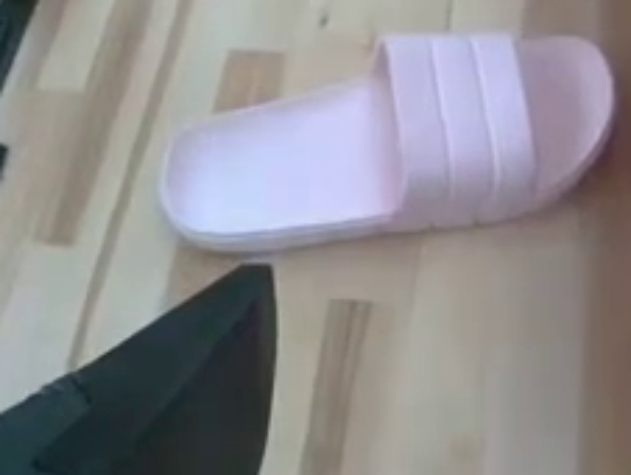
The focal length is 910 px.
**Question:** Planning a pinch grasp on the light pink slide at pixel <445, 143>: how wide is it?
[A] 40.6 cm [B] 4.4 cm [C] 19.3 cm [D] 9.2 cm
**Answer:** [D] 9.2 cm

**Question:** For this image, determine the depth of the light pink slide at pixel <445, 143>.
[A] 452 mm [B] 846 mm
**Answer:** [A] 452 mm

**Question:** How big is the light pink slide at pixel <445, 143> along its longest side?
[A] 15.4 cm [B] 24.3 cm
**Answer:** [B] 24.3 cm

